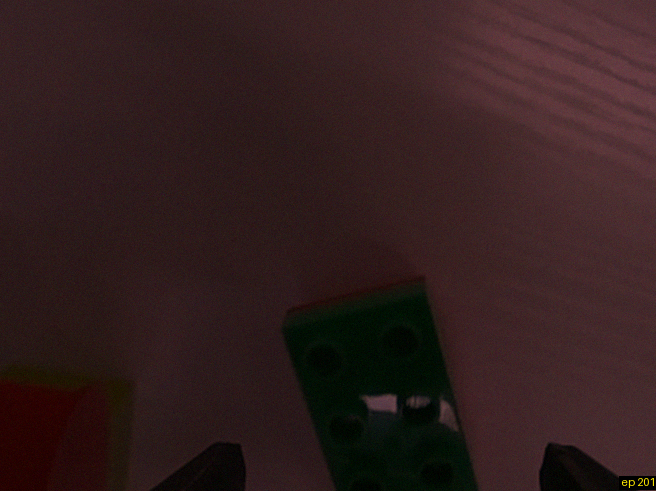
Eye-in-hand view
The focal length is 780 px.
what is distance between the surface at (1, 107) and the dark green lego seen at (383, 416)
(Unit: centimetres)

11 centimetres.

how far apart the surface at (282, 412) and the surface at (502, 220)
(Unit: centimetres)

7 centimetres.

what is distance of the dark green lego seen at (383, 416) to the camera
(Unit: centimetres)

16 centimetres.

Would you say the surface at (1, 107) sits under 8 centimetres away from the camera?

No.

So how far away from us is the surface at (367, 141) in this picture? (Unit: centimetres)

18 centimetres.

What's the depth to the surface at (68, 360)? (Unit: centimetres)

20 centimetres.

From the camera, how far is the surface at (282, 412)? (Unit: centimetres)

20 centimetres.

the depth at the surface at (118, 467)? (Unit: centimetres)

20 centimetres.

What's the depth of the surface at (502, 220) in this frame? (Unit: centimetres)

18 centimetres.

